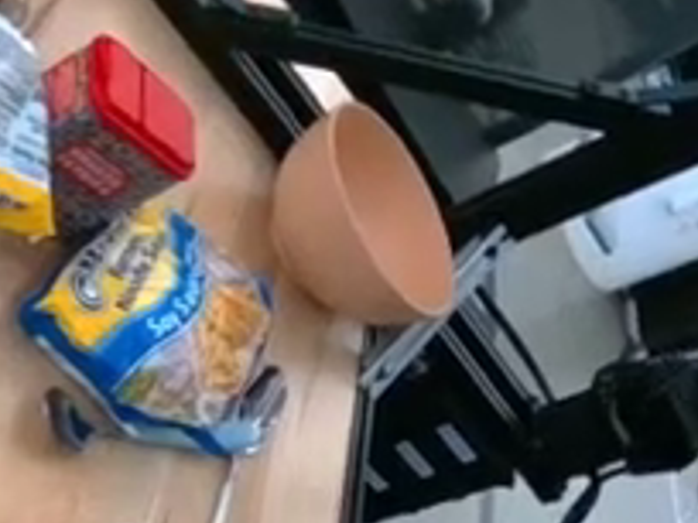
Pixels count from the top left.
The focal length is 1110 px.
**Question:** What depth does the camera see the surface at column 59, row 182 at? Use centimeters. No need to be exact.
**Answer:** 48 cm

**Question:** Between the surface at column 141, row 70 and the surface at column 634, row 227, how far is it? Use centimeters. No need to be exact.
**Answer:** 375 cm

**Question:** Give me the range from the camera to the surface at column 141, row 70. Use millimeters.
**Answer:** 494 mm

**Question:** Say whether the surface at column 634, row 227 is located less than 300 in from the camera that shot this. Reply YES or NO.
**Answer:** YES

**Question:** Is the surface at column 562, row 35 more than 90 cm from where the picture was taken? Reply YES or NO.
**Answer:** YES

